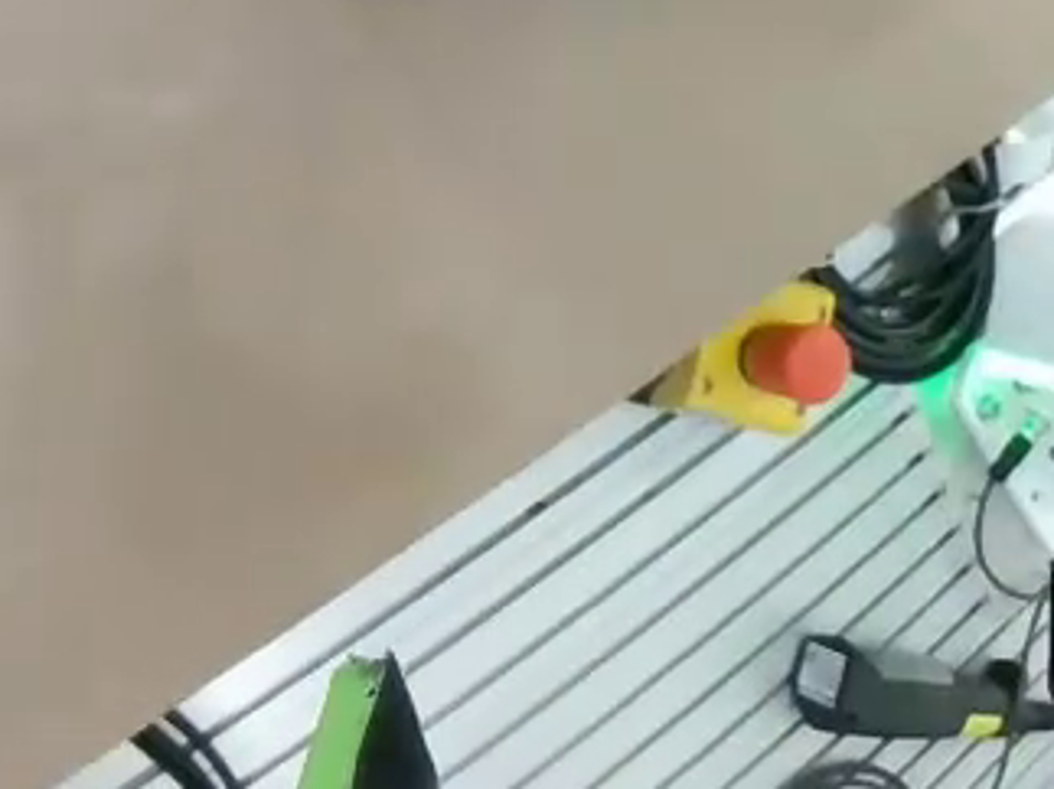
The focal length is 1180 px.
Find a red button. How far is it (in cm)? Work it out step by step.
Position in the image: (794, 363)
Edges: (742, 363), (850, 363)
Size in pixels = 850 − 742 = 108 px
True size ≈ 5.1 cm
Distance = focal length × true size ÷ size in pixels = 1180 × 5.1 ÷ 108 = 55.7 cm
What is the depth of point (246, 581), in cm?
37.4
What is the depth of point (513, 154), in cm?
42.4
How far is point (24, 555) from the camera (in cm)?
33.3
